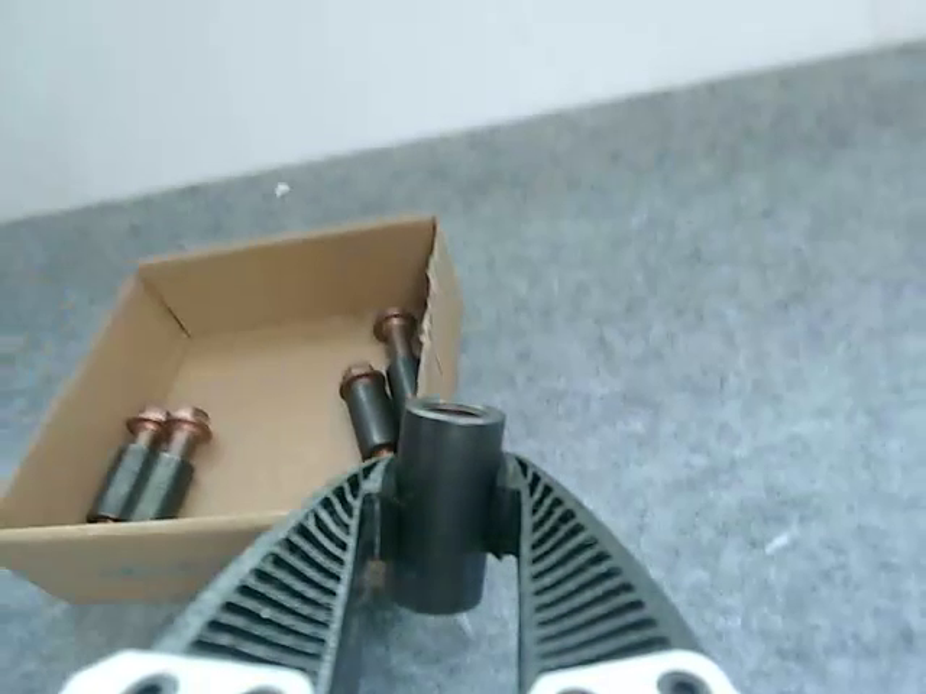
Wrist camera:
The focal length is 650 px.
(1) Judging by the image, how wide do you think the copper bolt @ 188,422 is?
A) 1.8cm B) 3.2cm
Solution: A) 1.8cm
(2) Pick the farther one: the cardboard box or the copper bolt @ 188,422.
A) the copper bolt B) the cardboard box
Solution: B) the cardboard box
